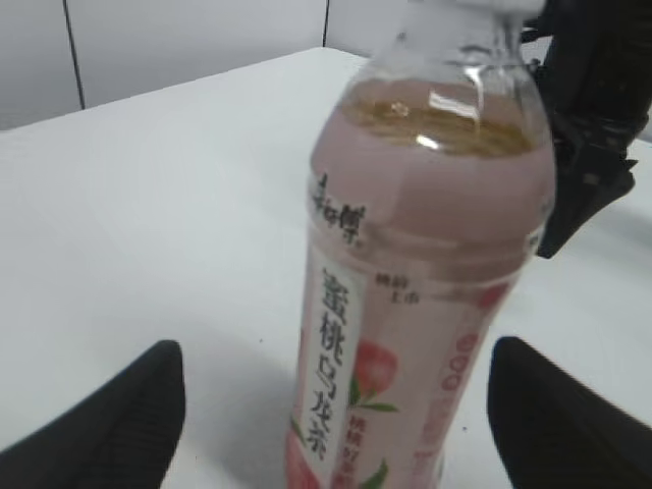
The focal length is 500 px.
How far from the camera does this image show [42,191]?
362 mm

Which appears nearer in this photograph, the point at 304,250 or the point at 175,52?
the point at 304,250

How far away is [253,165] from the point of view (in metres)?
0.430

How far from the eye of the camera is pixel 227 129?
1.580 ft

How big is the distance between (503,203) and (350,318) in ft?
0.159

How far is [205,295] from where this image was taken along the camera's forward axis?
11.57 inches

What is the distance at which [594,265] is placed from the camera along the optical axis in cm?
36.1

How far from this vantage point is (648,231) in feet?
1.338

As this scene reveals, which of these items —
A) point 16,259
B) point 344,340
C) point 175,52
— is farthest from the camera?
point 175,52

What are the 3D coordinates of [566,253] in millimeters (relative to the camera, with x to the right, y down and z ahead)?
(176, 18, 370)

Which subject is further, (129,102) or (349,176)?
(129,102)

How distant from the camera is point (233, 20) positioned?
2.235ft

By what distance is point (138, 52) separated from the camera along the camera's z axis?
23.75 inches

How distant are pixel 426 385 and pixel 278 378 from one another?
130 mm

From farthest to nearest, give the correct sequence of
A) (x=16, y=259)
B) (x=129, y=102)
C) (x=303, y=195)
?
(x=129, y=102), (x=303, y=195), (x=16, y=259)

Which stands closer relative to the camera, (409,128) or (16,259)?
(409,128)

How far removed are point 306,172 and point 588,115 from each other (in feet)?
0.741

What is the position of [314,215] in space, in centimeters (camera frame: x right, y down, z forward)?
(-0.3, -0.3, 12.6)

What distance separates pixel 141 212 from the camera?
35.6 cm

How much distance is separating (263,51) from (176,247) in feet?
1.622

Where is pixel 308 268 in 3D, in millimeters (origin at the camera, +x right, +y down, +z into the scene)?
(-5, 12, 142)

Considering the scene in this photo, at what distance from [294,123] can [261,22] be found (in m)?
0.284

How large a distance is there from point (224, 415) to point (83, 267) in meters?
0.136
